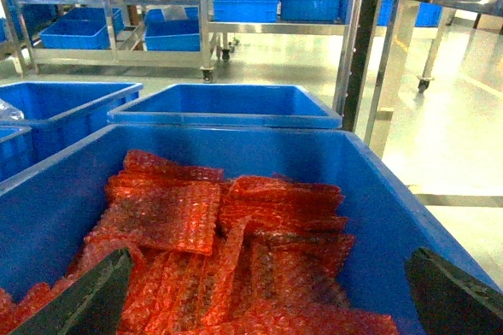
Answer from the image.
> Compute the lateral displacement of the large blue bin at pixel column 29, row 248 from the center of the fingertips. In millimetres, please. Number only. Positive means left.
194
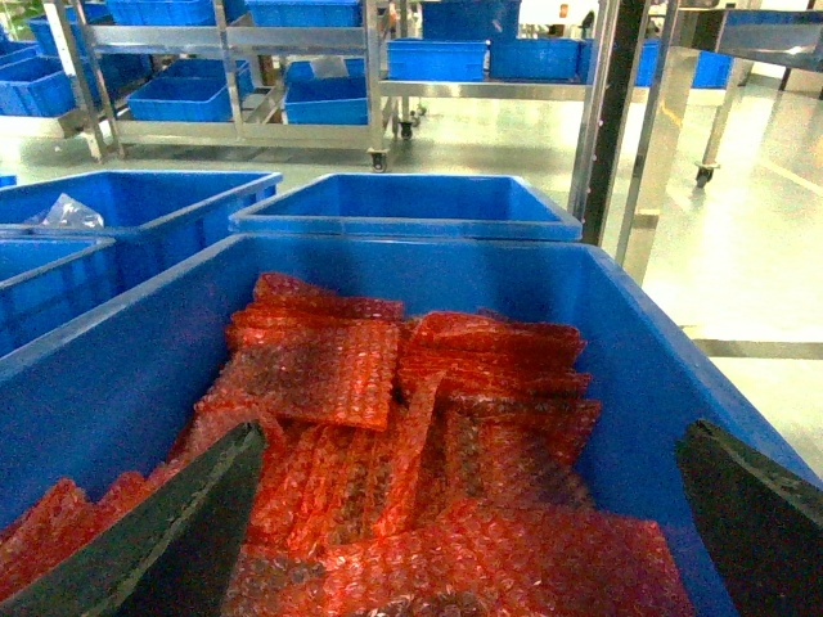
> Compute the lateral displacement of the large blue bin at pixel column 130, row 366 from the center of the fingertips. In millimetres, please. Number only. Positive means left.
192
